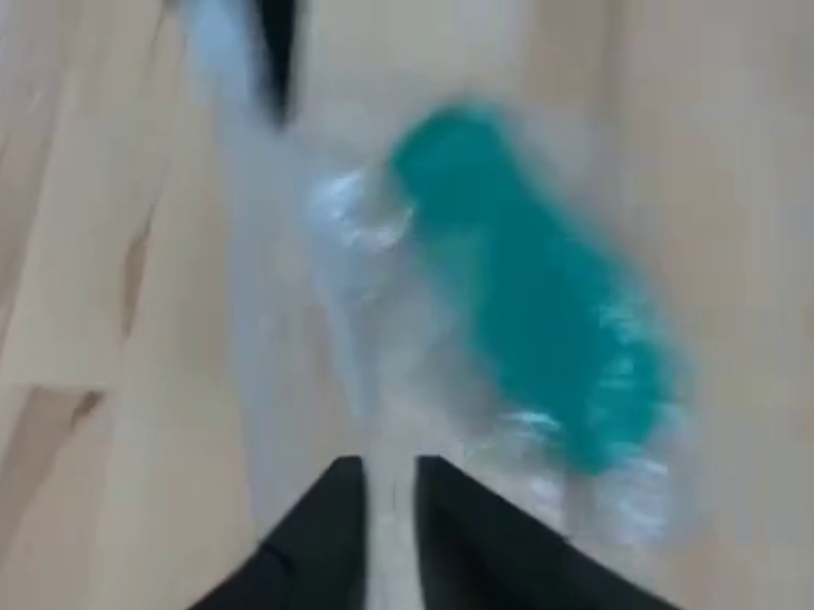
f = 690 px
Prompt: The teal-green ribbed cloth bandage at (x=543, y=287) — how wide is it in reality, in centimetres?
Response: The teal-green ribbed cloth bandage at (x=543, y=287): about 5.7 centimetres.

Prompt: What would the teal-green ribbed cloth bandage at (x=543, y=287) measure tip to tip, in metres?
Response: That's around 0.139 metres.

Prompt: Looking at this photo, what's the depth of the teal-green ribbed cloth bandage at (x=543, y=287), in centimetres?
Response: Somewhere near 23.7 centimetres.

